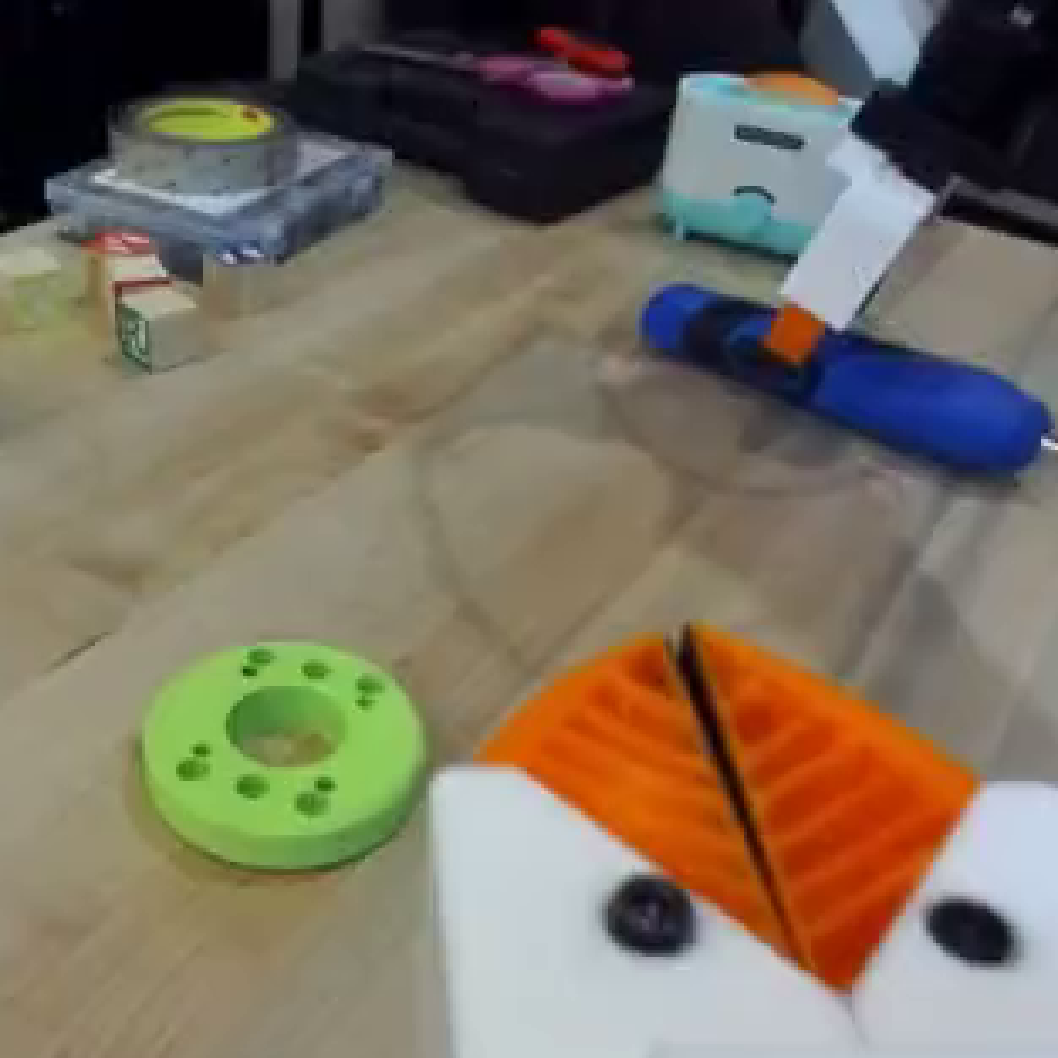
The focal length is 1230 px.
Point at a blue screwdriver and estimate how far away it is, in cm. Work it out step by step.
Pixel: (927, 403)
Edges: (853, 427), (880, 343)
Span in the image = √((880 − 853)² + (427 − 343)²) = 88 px
True span ≈ 4.2 cm
Distance = focal length × true span / span in the image = 1230 × 4.2 / 88 = 58.7 cm
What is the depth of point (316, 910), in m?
0.356
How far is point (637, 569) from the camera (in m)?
0.506
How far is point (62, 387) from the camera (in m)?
0.594
